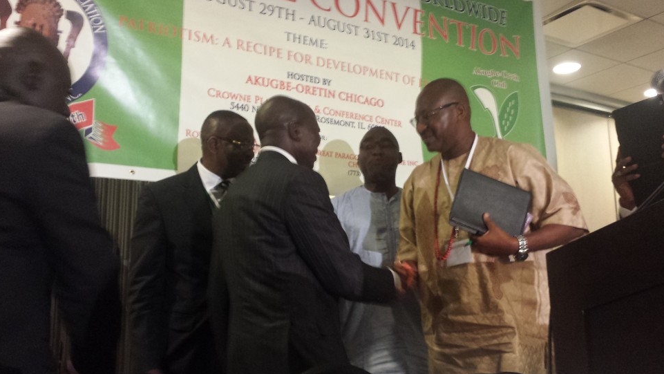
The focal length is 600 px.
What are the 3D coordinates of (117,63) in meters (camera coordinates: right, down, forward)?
(-0.91, -0.52, 2.57)

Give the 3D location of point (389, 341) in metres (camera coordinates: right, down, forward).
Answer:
(0.25, 0.68, 2.63)

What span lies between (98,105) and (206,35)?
592 mm

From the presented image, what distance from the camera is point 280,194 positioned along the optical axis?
197cm

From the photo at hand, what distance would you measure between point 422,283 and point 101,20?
1718mm

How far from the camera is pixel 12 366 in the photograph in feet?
3.91

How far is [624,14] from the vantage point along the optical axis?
15.1 feet

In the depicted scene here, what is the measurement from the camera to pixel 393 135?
313 centimetres

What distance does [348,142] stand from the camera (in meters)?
3.02

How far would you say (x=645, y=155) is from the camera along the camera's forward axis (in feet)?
8.24

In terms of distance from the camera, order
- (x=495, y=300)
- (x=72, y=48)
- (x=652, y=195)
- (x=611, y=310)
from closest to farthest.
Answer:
(x=611, y=310), (x=652, y=195), (x=495, y=300), (x=72, y=48)

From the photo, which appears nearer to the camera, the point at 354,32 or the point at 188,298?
the point at 188,298

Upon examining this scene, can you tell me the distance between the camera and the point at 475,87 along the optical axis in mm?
3481

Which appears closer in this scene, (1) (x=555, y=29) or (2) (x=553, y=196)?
(2) (x=553, y=196)

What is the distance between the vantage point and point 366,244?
9.32 feet

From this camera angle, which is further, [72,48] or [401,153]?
[401,153]

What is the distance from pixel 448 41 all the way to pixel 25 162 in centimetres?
269

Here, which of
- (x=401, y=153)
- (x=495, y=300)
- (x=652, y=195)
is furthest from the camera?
(x=401, y=153)

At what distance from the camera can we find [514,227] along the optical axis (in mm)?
2046

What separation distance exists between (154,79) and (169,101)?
11 centimetres

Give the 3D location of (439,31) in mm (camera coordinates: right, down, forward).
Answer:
(614, -891, 3439)

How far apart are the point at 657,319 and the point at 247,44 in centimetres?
225

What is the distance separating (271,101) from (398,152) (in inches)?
39.4
